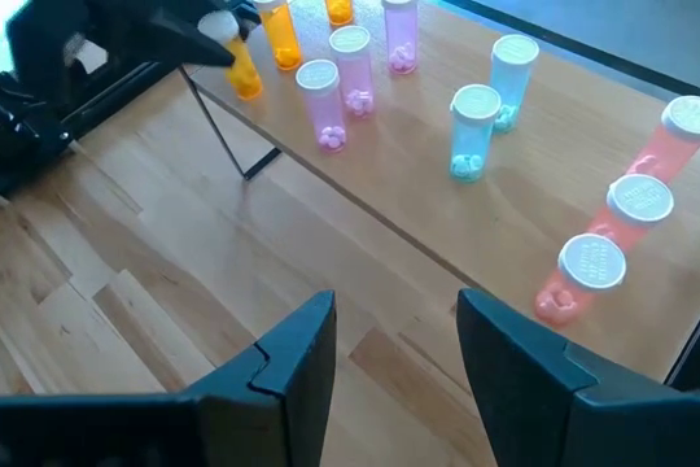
Relative to the gripper, where exactly is the pink bottle at pixel (694, 117): left/right, above/below, ahead/behind, in centimeters? Answer in JSON. Use signs: + is right and down and forward.
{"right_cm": 15.8, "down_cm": -3.7, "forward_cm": 12.4}
